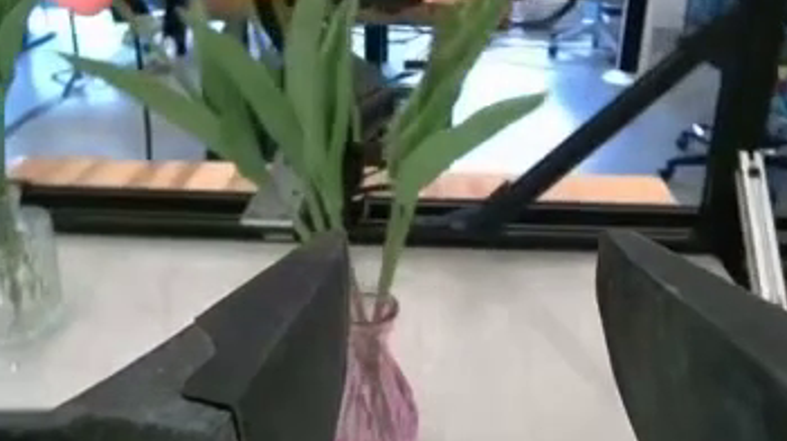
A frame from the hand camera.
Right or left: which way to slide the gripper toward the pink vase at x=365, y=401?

That's left.

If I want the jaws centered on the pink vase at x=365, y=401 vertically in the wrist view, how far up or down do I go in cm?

Just 21.6 cm down.

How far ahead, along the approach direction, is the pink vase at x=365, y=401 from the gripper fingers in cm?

Estimated 23.0 cm.

